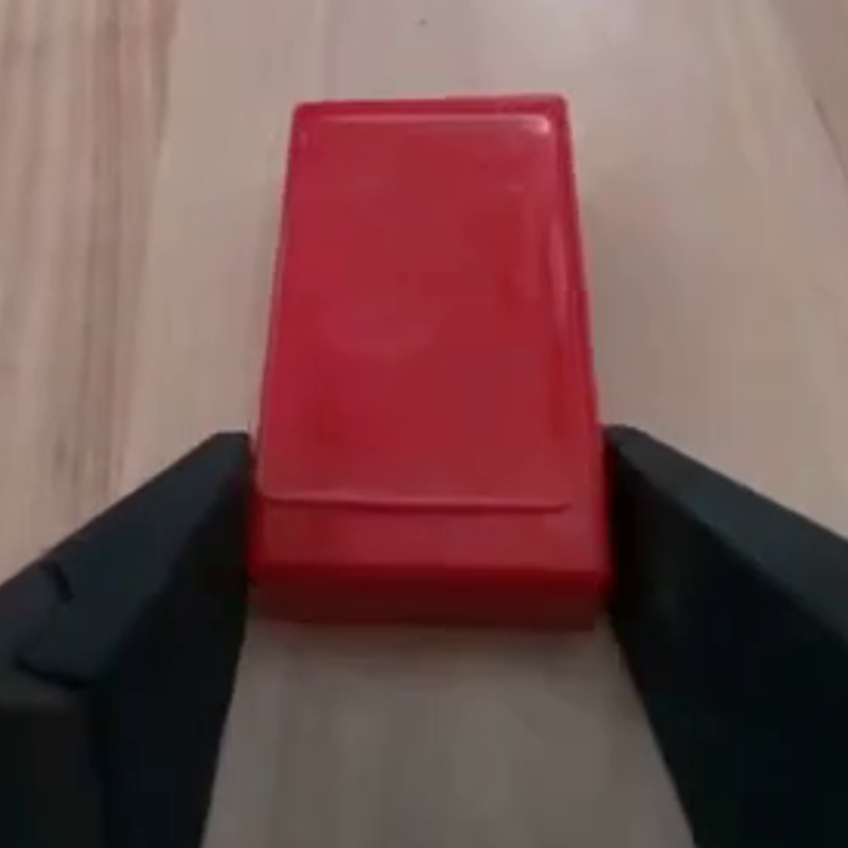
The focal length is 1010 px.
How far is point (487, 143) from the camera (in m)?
0.115
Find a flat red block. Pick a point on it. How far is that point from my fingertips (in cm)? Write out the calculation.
Where the fingertips would meet: pixel (440, 479), depth ≈ 10.9 cm
Flat red block: pixel (425, 341), depth ≈ 10.1 cm
Forward = object depth − fingertip depth = 10.1 − 10.9 = -0.8 cm
Right of the fingertips ≈ -0.2 cm
Down from the fingertips ≈ -1.5 cm
Total distance = √(forward² + right² + down²) = √((-0.8)² + (-0.2)² + (-1.5)²) = 1.7 cm
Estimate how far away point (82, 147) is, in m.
0.140
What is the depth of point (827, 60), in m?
0.138
